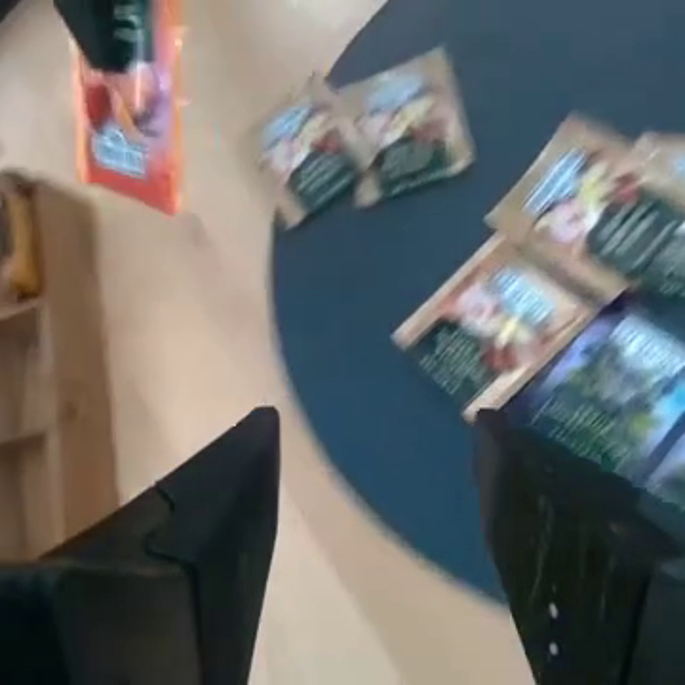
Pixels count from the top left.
**Question:** Figure out whether the wooden tray at x=6, y=362 lies left or right of the hand.
Options: left | right
**Answer:** left

**Question:** how far till the fingertips are even with the wooden tray at x=6, y=362
Options: 18.0 cm | 43.5 cm | 28.0 cm
**Answer:** 28.0 cm

